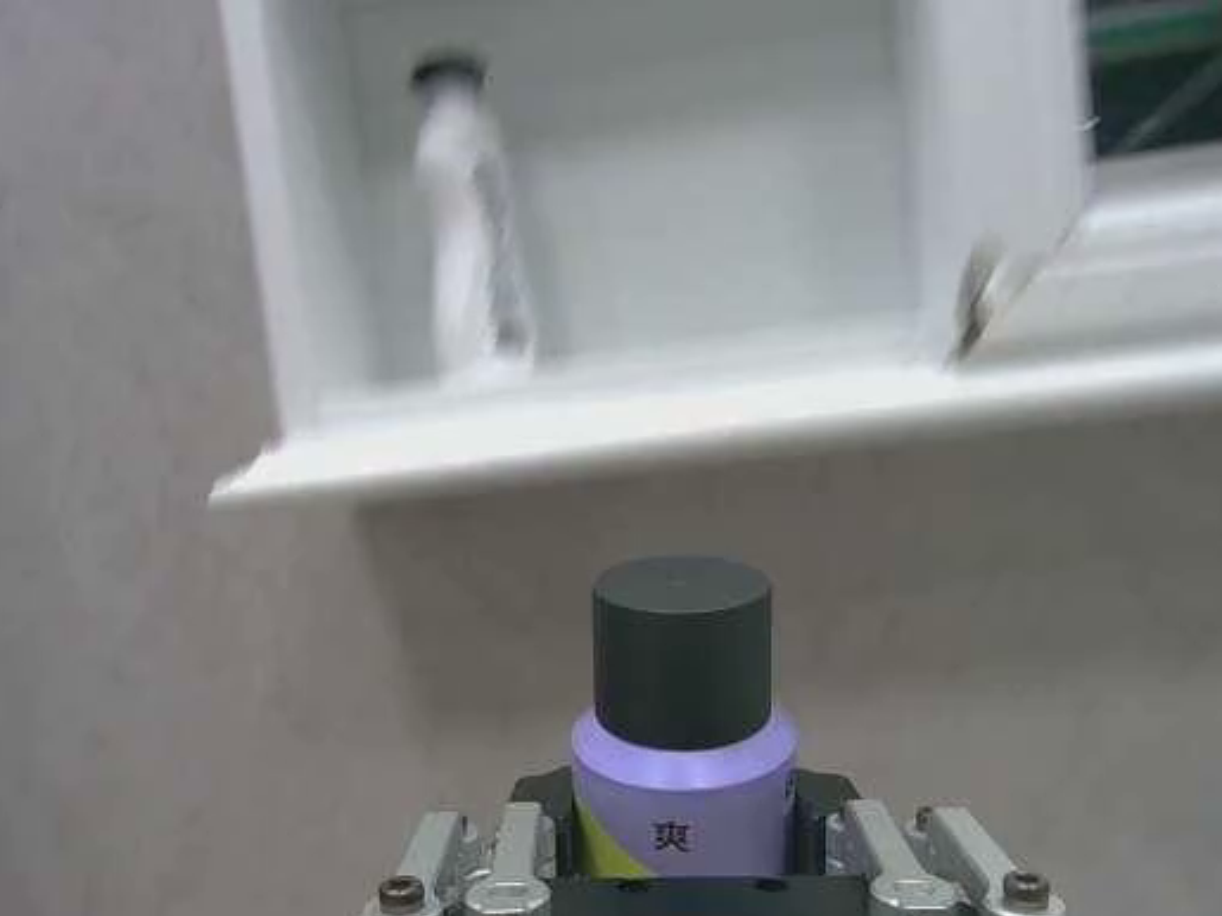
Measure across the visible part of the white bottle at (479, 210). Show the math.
Actual size ≈ 3.4 cm
Opposite edges: (431, 216), (513, 206)
Apparent size = √((513 - 431)² + (216 - 206)²) = 83 px
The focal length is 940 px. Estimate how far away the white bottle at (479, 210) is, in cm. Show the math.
Distance = focal length × actual size / apparent size = 940 × 3.4 / 83 = 38.5 cm
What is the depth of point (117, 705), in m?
0.49
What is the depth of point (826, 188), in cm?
42.8
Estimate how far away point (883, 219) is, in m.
0.43
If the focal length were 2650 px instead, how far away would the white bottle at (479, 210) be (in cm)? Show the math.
Distance = focal length × actual size / apparent size = 2650 × 3.4 / 83 = 108.6 cm
